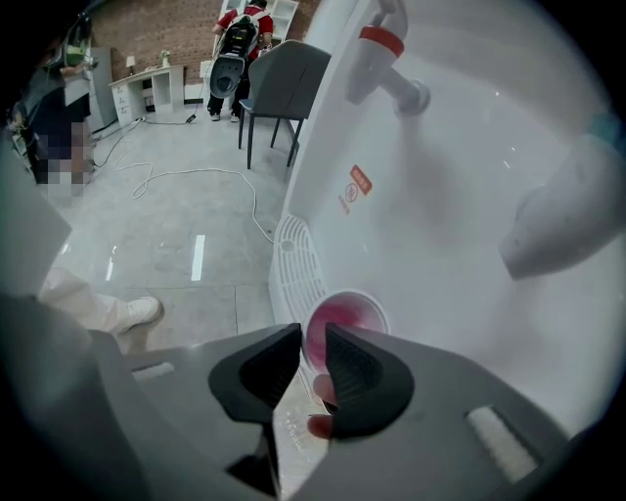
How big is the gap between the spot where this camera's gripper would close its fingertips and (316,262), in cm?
10.7

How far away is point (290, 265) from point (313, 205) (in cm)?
9.0

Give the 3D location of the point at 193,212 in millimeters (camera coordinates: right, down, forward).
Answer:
(-647, -198, 653)

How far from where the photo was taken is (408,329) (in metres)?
0.082

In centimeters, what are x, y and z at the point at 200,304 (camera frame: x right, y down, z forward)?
(-45.0, 21.9, 48.0)

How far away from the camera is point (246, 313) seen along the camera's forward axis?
52.8 centimetres

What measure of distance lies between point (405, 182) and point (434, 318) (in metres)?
0.085

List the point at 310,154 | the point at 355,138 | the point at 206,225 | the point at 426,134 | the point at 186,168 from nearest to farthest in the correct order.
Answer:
the point at 426,134 < the point at 355,138 < the point at 310,154 < the point at 206,225 < the point at 186,168

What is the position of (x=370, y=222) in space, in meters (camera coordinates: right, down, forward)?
(0.046, -0.022, 0.115)

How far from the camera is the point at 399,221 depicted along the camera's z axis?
0.090 metres

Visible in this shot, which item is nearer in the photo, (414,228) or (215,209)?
(414,228)

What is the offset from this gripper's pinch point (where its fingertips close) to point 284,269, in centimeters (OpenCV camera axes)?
(-3.5, -2.5, 9.8)

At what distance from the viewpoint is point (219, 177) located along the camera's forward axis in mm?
823

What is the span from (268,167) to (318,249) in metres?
1.086

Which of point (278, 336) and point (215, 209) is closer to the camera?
point (278, 336)

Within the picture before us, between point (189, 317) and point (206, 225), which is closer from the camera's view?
point (189, 317)

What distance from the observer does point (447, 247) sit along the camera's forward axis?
2.43 inches

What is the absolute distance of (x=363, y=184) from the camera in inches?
4.62

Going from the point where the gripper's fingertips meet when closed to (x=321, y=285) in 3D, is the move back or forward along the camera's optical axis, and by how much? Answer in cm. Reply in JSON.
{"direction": "forward", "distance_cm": 8.8}

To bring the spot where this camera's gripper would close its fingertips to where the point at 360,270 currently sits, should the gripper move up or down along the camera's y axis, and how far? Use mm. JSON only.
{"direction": "up", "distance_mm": 34}

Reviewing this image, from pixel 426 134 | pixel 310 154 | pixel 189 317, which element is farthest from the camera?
pixel 189 317

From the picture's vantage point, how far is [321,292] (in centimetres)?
19.1

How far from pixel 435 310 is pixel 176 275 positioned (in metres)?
0.785

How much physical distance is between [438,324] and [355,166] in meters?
0.136

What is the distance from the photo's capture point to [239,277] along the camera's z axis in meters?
0.588

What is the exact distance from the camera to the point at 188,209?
2.128 feet

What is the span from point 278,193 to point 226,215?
36.1 centimetres
